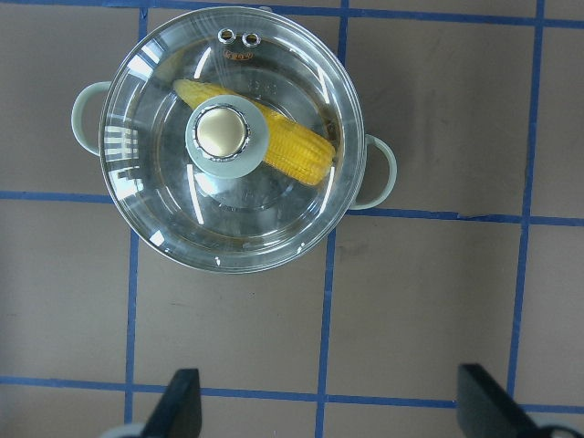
dist the corn at (287, 153) to the spot at (153, 351), in mm? Leave out the unit. 309
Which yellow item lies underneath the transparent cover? An ear of corn
What's the distance to the corn at (287, 153) from the camera position, in mm? Leave out the unit. 420
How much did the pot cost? Can't tell from the photo
Can you tell how far the spot at (61, 194) is from the camera, in mm? Leave out the unit. 520
The spot at (465, 78) from the lid at (275, 224), distance, in mm? Leave out the unit. 293
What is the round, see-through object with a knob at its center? A glass lid
